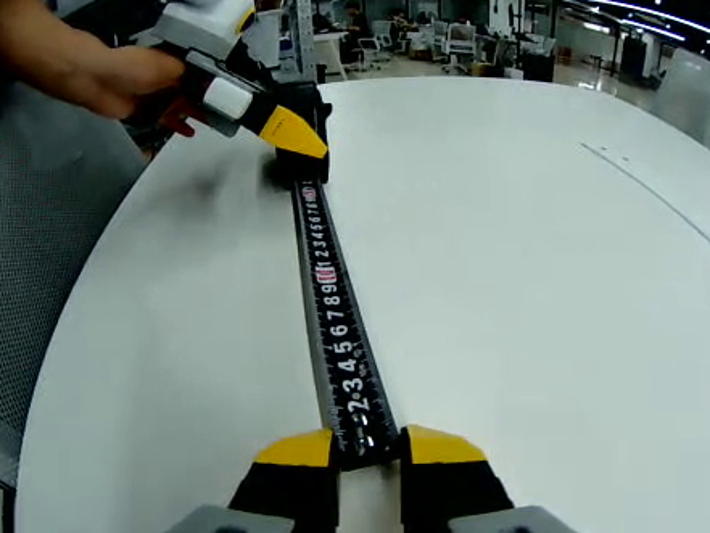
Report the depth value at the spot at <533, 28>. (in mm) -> 4149 millimeters.
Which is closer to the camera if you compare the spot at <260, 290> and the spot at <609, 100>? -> The spot at <260, 290>.
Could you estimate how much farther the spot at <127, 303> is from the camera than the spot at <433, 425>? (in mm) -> 67 millimeters.
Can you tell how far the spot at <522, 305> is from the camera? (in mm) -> 175 millimeters.
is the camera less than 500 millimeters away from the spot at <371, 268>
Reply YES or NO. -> YES.
